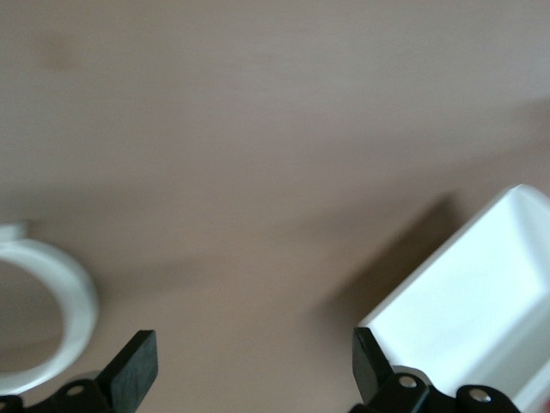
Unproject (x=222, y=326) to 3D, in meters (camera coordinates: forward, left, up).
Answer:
(0.415, 0.069, -0.145)

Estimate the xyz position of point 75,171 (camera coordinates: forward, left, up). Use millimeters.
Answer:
(329, 202, 38)

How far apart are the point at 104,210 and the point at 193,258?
108mm

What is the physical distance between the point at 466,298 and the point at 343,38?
363 millimetres

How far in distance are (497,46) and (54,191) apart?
56.5cm

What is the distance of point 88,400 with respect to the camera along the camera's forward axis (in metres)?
0.098

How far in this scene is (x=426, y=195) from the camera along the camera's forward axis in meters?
0.462

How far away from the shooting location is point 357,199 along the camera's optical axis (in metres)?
0.431

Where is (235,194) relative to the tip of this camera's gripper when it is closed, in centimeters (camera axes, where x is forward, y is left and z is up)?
(21.8, 3.9, 8.0)

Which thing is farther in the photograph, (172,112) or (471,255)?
(471,255)

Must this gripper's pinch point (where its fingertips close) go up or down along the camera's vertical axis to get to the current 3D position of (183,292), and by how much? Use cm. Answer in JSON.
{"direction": "down", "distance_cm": 3.4}

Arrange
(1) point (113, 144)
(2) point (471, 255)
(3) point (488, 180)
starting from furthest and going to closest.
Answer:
(3) point (488, 180), (2) point (471, 255), (1) point (113, 144)

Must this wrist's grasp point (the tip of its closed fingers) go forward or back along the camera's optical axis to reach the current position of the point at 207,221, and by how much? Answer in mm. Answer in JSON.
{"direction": "forward", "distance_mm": 216}

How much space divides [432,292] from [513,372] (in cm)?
16.1

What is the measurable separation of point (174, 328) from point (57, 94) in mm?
277

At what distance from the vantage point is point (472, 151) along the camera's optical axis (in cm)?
46.9

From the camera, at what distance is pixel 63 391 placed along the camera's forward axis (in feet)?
0.338

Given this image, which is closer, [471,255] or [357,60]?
[357,60]

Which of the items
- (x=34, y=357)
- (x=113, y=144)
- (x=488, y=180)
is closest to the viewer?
(x=113, y=144)

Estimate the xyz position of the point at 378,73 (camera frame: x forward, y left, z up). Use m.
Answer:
(0.401, -0.122, 0.165)

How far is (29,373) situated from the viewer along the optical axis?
35.4 centimetres

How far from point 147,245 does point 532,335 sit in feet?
1.710

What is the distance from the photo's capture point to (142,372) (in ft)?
0.441

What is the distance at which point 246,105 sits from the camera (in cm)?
36.4

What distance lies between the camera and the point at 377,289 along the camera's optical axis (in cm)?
47.3

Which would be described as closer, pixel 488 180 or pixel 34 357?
pixel 34 357

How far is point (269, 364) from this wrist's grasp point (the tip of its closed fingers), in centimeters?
31.8
